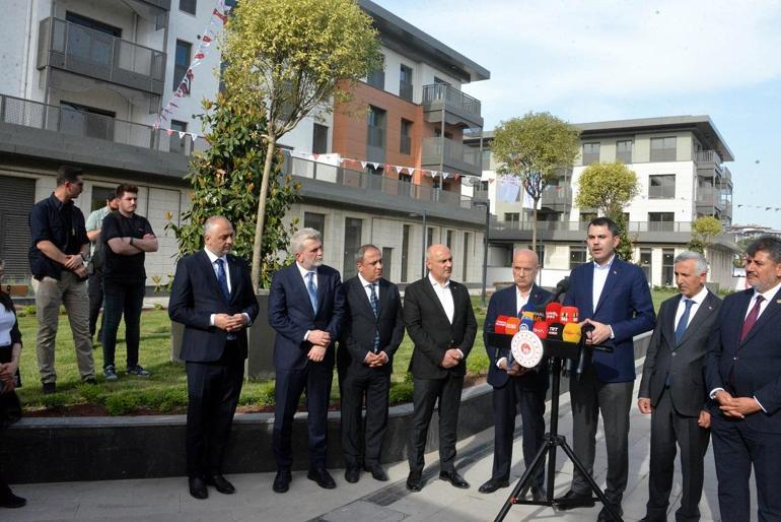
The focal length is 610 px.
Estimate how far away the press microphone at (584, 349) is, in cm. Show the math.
Edges: (589, 323), (577, 375)
Physical span across the line of sight ≈ 31.7 cm
Span in pixels = sqrt((589 - 577)^2 + (375 - 323)^2) = 53 px
Distance from the camera = focal length * physical span / span in pixels = 610 * 31.7 / 53 = 364.8 cm
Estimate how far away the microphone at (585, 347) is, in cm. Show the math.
Edges: (589, 323), (578, 376)
Physical span across the line of sight ≈ 32.0 cm
Span in pixels = sqrt((589 - 578)^2 + (376 - 323)^2) = 54 px
Distance from the camera = focal length * physical span / span in pixels = 610 * 32.0 / 54 = 361.5 cm
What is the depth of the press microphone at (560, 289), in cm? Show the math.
Edges: (565, 276), (557, 301)
Physical span across the line of sight ≈ 15.2 cm
Span in pixels = sqrt((565 - 557)^2 + (301 - 276)^2) = 26 px
Distance from the camera = focal length * physical span / span in pixels = 610 * 15.2 / 26 = 356.6 cm
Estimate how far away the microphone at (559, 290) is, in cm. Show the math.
Edges: (565, 276), (557, 301)
Physical span across the line of sight ≈ 15.2 cm
Span in pixels = sqrt((565 - 557)^2 + (301 - 276)^2) = 26 px
Distance from the camera = focal length * physical span / span in pixels = 610 * 15.2 / 26 = 356.6 cm
